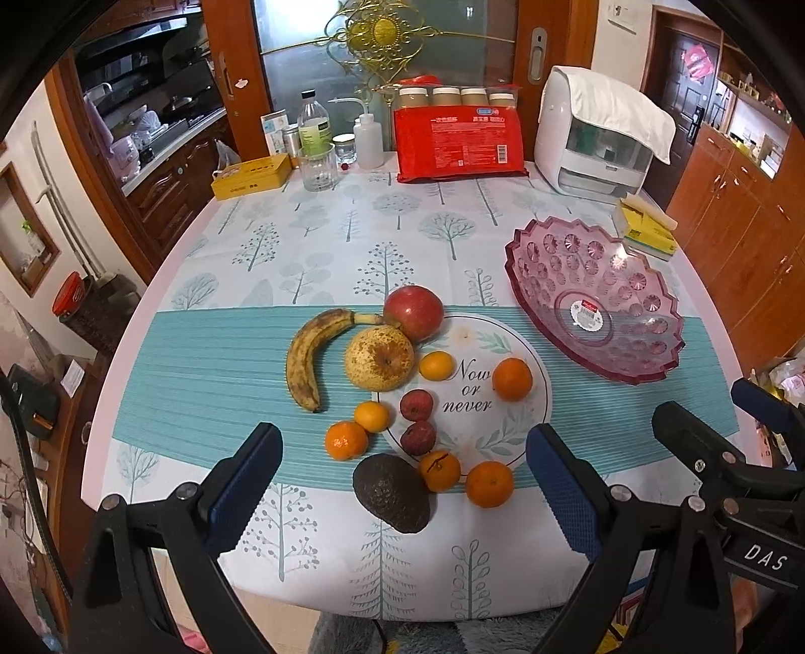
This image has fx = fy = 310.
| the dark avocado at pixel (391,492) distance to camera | 9 inches. |
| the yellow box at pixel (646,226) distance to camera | 17 inches. |
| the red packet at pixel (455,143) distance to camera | 20 inches. |
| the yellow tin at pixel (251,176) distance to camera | 22 inches. |
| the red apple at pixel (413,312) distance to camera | 13 inches. |
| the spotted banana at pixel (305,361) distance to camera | 13 inches. |
